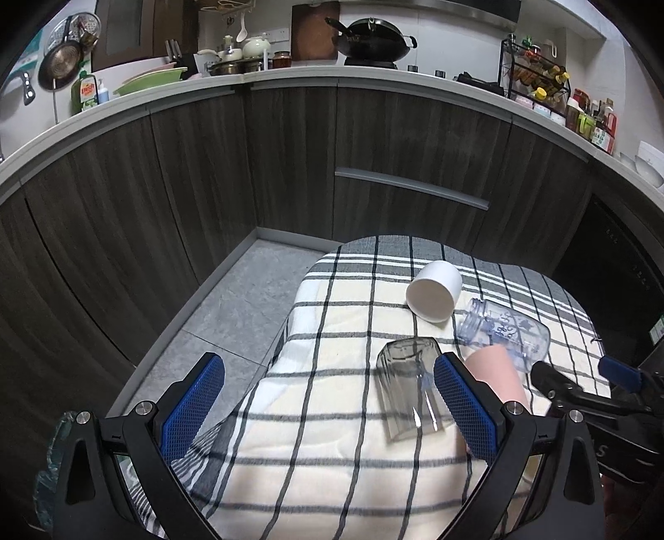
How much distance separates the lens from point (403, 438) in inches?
8.46

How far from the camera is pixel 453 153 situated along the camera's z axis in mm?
709

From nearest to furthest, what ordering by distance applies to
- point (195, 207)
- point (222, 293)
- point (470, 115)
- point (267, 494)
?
point (267, 494) < point (470, 115) < point (195, 207) < point (222, 293)

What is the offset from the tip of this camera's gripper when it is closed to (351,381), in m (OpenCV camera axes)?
(0.025, 0.075, 0.135)

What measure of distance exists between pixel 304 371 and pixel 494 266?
15.71 inches

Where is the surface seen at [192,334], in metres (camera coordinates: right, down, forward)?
(-0.522, 0.198, 0.859)

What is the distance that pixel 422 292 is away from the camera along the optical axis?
310mm

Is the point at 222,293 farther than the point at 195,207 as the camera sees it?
Yes

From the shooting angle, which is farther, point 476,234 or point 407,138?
point 476,234

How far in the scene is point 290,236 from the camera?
1.199 m

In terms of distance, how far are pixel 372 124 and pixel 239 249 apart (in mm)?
789

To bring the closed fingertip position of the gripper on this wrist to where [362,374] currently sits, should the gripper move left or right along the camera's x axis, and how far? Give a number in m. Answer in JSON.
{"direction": "right", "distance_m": 0.037}

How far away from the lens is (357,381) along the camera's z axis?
0.871 feet

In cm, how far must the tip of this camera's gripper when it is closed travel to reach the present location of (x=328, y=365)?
16.0

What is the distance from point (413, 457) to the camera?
201 millimetres

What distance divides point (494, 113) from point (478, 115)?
6.0 centimetres

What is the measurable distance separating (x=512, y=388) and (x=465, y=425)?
0.595 ft

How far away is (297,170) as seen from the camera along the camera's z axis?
3.110 ft

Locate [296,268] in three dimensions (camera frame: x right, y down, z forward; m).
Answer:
(-0.145, -0.061, 1.141)

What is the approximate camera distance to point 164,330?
75.4cm

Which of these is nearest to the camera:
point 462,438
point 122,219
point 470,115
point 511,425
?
point 511,425

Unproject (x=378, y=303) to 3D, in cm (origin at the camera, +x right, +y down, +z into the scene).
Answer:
(6.8, 3.0, 35.0)

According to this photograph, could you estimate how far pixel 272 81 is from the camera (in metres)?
0.704

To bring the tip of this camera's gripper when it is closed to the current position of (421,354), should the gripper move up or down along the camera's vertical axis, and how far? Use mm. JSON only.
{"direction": "down", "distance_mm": 36}

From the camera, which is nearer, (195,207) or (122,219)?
(122,219)

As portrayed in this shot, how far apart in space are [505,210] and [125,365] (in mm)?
1410

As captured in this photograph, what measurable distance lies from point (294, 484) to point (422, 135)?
0.923m
